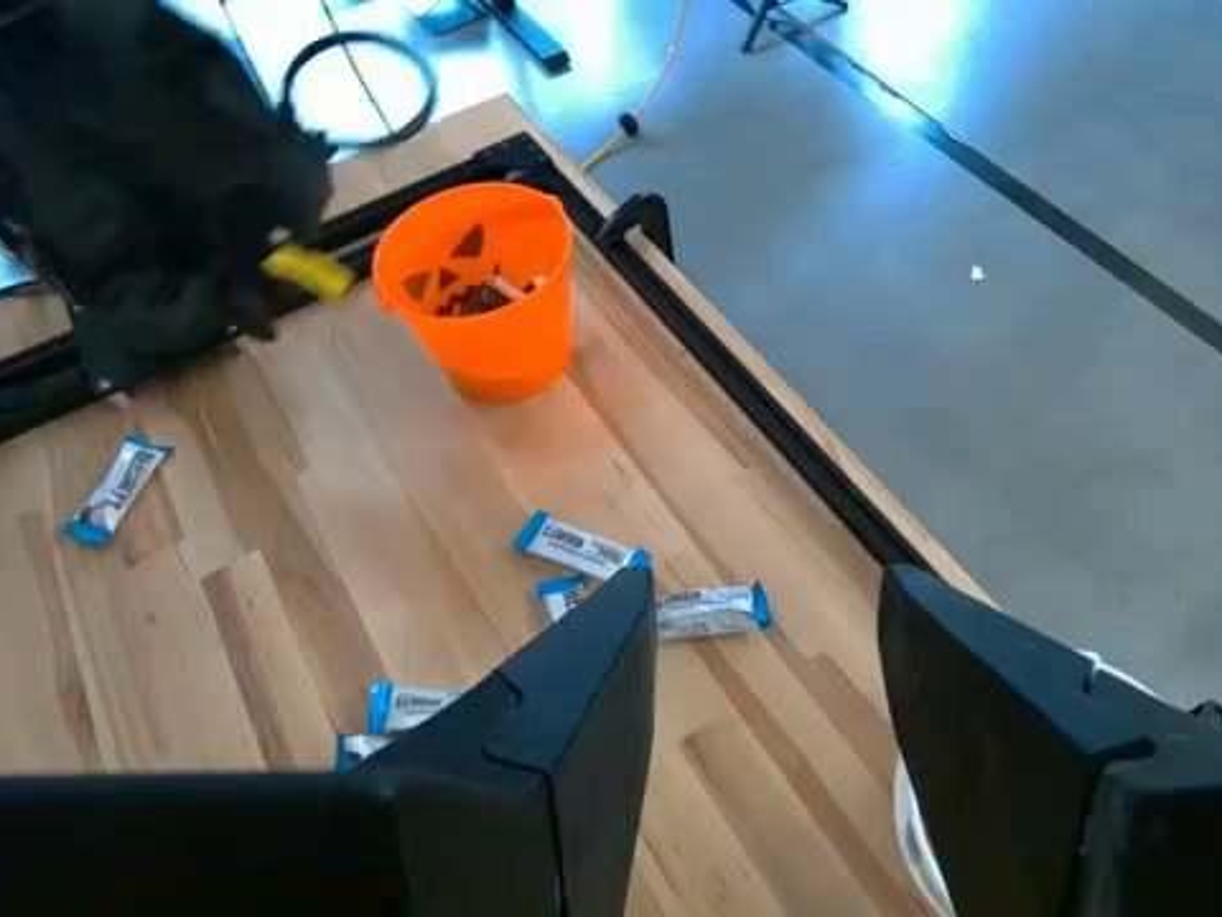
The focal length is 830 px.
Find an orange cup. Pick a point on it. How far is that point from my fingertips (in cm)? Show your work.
Where the fingertips would meet: at (782, 598), depth ≈ 10.9 cm
Orange cup: at (477, 281), depth ≈ 69.6 cm
Ahead = object depth − fingertip depth = 69.6 − 10.9 = 58.7 cm
Right of the fingertips ≈ -20.0 cm
Down from the fingertips ≈ -16.7 cm
Distance = √(ahead² + right² + down²) = √(58.7² + (-20.0)² + (-16.7)²) = 64.2 cm
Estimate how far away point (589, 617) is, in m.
0.09
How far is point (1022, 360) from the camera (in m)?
1.78
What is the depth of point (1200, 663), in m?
1.40
